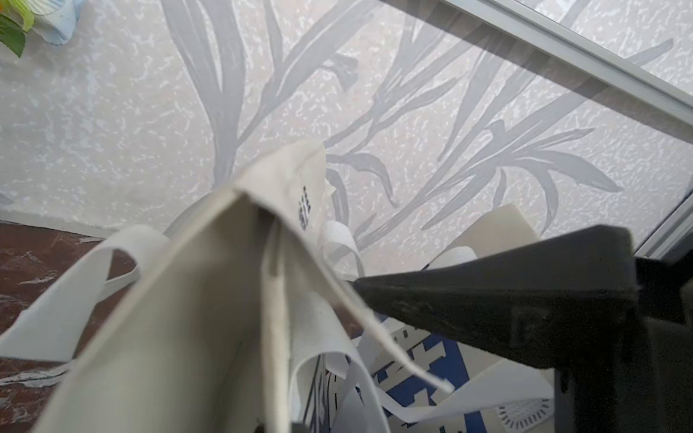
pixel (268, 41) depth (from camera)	0.45 metres
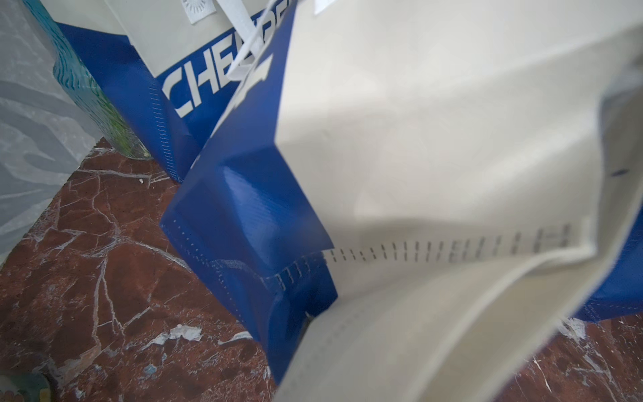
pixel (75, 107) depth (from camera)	0.36 metres
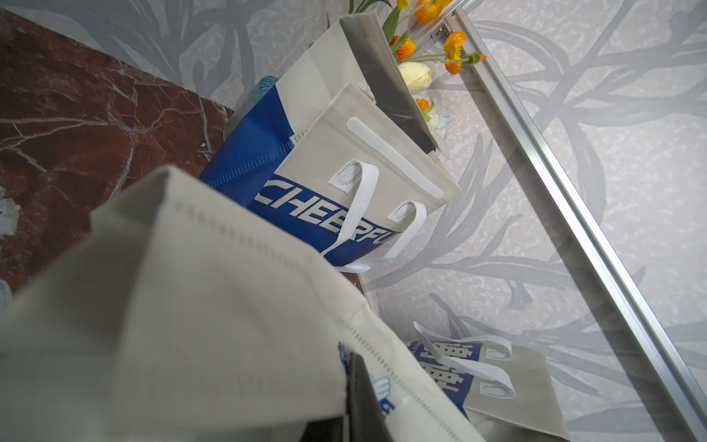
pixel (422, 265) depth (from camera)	0.52 metres
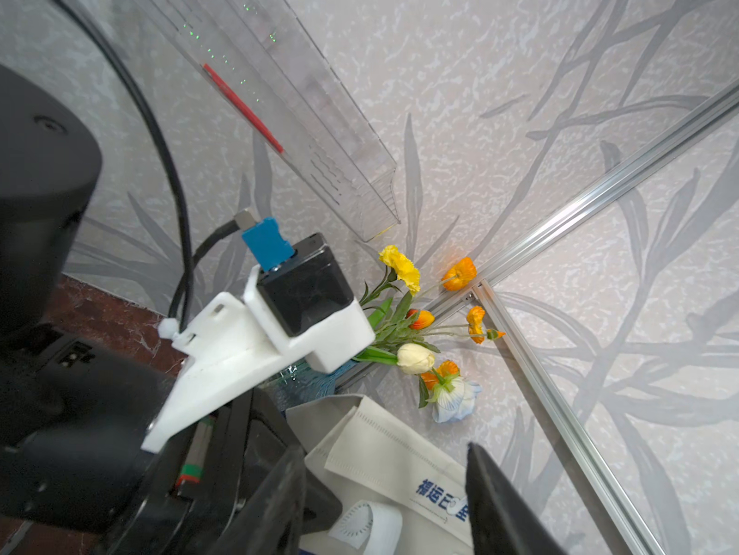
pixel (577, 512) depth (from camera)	0.39 metres
